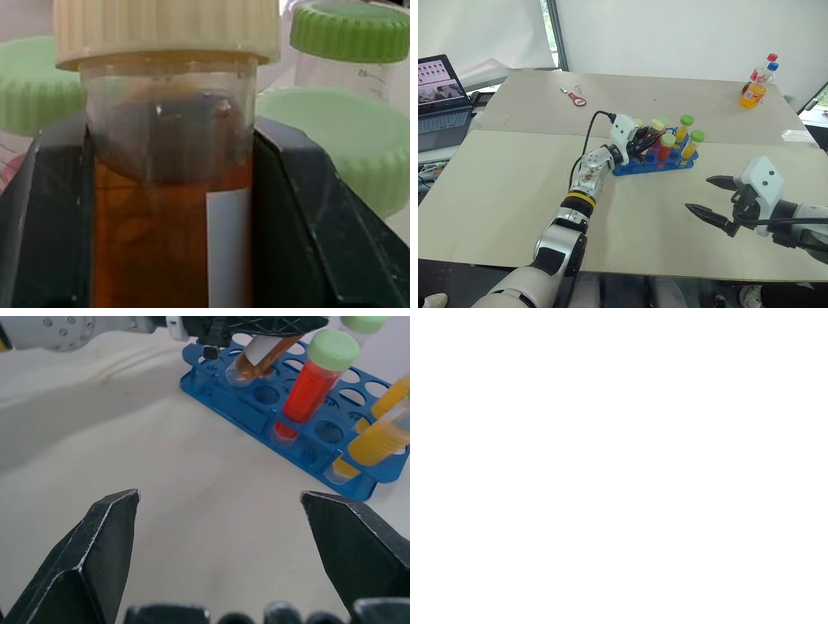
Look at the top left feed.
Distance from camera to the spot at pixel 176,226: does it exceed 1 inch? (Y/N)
Y
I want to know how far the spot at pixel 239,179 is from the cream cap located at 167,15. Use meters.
0.024
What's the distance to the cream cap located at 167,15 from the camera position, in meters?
0.074
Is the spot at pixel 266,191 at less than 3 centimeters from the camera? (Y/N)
N
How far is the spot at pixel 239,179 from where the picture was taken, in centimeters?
8.3
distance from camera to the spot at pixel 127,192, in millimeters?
80
